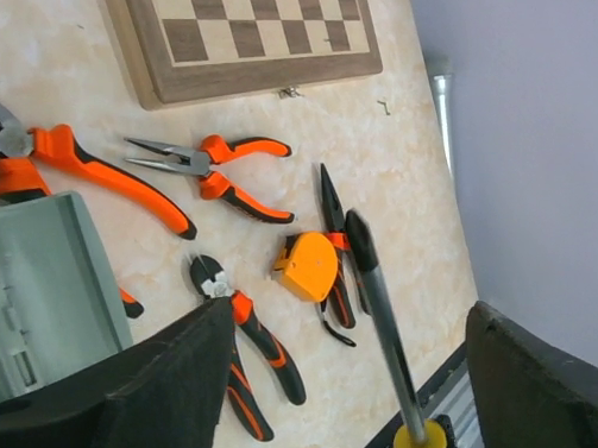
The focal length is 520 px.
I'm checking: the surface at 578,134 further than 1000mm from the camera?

no

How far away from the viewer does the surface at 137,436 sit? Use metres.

0.084m

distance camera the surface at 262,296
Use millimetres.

444mm

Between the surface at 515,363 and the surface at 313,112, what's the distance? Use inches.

17.3in

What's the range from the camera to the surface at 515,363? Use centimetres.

9.9cm

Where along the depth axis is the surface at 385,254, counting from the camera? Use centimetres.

57.6cm

